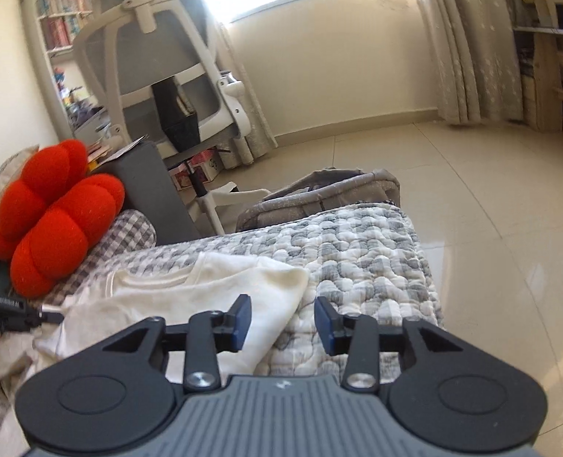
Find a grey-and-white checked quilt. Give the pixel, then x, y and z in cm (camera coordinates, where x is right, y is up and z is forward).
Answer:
(371,248), at (8.1, -1.8, 23.7)

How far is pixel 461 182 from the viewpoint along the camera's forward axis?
3.168ft

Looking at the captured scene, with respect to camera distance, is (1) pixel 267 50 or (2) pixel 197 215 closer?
(2) pixel 197 215

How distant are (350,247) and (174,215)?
0.651 m

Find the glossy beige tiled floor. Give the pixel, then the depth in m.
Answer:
[480, 197], 0.845 m

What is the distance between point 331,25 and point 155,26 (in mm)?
1366

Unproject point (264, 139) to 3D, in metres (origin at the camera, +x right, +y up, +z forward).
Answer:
(-0.118, 0.630, 1.869)

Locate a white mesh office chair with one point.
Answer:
(162, 76)

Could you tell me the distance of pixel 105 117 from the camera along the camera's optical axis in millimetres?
962

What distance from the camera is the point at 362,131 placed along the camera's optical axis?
1.826 metres

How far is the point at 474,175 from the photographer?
97.8 cm

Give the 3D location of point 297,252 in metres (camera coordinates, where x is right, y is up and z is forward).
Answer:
(0.016, -0.023, 0.261)

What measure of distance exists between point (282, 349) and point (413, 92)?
6.535ft

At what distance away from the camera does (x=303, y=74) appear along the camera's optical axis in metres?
1.703

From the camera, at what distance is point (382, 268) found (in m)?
0.214

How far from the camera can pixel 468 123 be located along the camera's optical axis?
140.1cm

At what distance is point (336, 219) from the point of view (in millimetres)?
299

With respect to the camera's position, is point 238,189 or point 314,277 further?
point 238,189

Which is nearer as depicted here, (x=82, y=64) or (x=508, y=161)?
(x=82, y=64)

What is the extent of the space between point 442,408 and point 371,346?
32 millimetres
